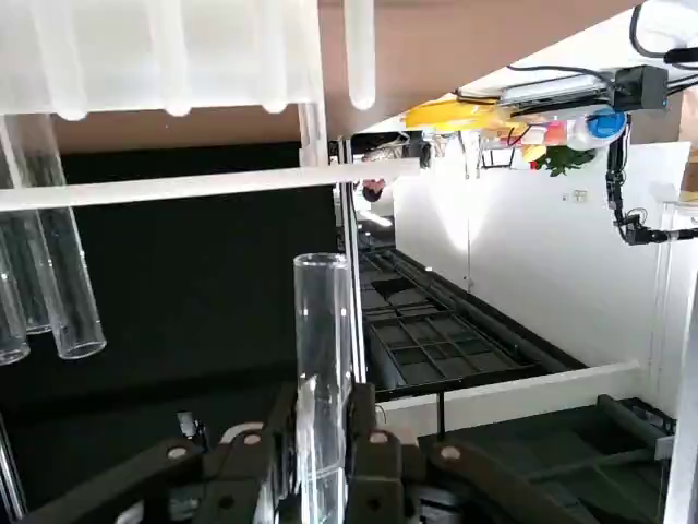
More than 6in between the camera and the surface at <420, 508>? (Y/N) N.
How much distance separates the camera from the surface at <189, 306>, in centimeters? 135
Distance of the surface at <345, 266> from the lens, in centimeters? 14
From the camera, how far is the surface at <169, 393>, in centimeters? 138
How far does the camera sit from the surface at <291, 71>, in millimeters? 154
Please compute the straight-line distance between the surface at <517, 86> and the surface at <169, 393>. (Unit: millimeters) 1322
